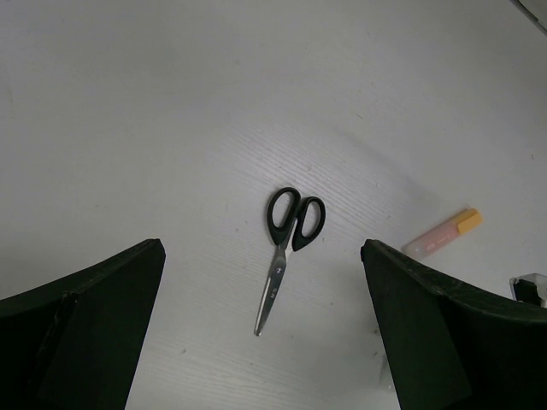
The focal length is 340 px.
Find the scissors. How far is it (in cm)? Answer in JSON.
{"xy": [286, 248], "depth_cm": 35.3}
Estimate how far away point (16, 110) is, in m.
0.28
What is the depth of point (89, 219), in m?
0.29
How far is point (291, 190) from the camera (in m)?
0.35
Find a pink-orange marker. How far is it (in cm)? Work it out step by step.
Pixel: (444, 234)
Edges: (437, 226), (448, 244)
Apparent span = √((448 - 437)² + (244 - 226)²) = 21 px
Actual span ≈ 2.6 cm
Depth = focal length × actual span / apparent span = 340 × 2.6 / 21 = 42.1 cm
